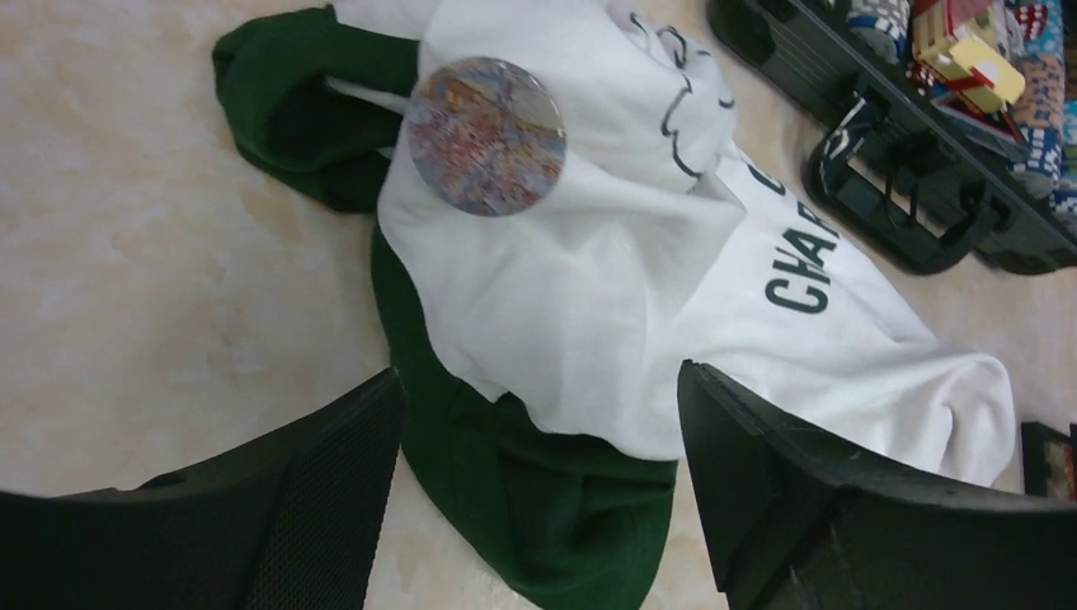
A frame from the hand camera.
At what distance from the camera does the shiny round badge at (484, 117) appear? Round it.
about 14 centimetres
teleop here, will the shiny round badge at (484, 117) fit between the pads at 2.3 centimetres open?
no
